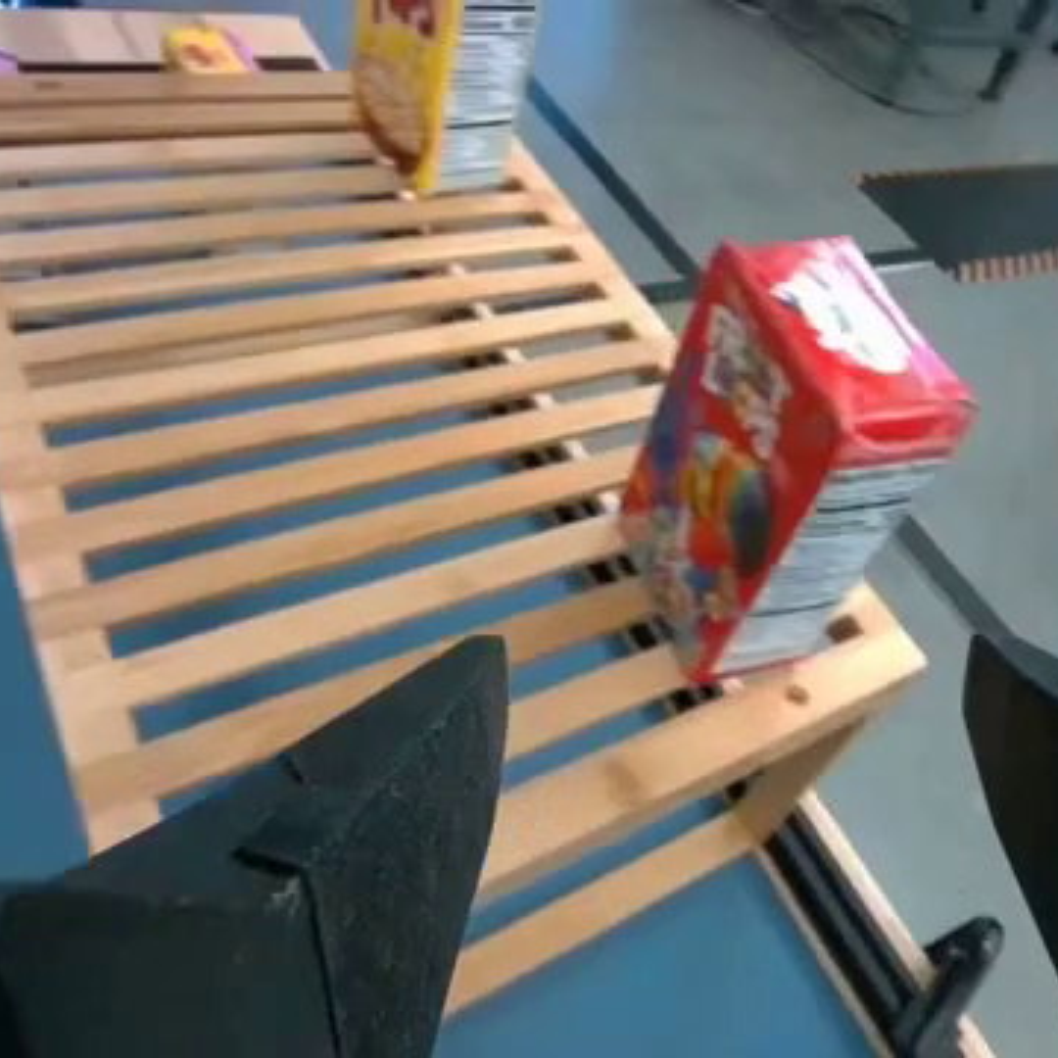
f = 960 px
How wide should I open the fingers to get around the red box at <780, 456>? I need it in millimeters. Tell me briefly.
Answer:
Measured across, the red box at <780, 456> comes to 79 millimeters.
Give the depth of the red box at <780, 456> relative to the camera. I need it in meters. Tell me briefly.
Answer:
Measured from the camera, the red box at <780, 456> is 0.244 meters away.
